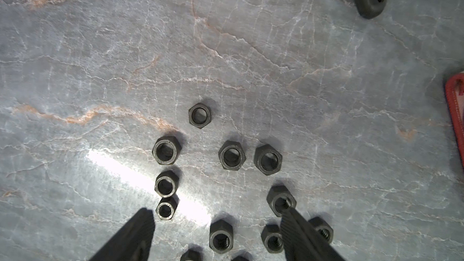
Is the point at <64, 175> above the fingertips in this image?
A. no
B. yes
B
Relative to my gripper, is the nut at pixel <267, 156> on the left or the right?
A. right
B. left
A
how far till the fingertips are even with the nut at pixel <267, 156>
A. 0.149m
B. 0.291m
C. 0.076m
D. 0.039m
C
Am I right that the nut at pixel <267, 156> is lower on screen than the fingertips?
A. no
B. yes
A
